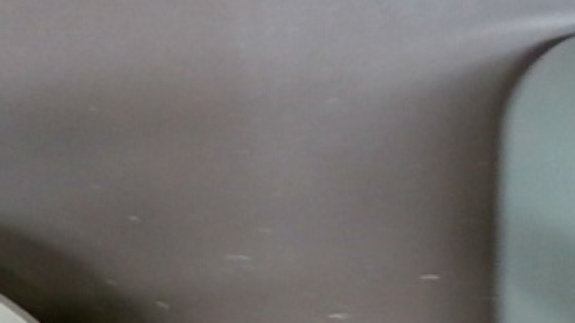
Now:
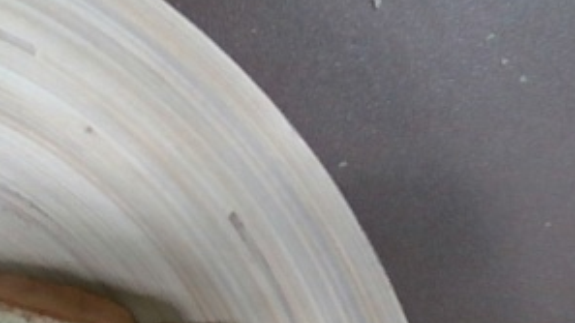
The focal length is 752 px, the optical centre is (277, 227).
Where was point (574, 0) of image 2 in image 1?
[259, 319]
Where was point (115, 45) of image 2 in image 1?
out of view
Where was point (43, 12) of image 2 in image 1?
out of view
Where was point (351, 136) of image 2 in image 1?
out of view
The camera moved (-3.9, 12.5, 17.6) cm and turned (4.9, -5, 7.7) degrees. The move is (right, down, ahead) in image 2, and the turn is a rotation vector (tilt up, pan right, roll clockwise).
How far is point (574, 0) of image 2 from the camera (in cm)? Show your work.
Same point in image 1: (259, 319)
Lens distortion: small
With the camera's turn undone = (259, 319) rotated by (-4.9, 5, -7.7) degrees = (342, 382)
Parallax in y = 382 - 0 = 382 px
Pixels from centre = 382 - 227 = 155 px
Depth = (focal length × move down - pixels from centre × move ahead) / parallax = (752 × 12.5 - 155 × 17.6) / 382 = (9400 - 2728) / 382 = 6672 / 382 = 17.5 cm
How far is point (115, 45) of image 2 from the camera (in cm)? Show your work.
Same point in image 1: out of view, so can't triangulate
Estimated depth ≈ 14.4 cm
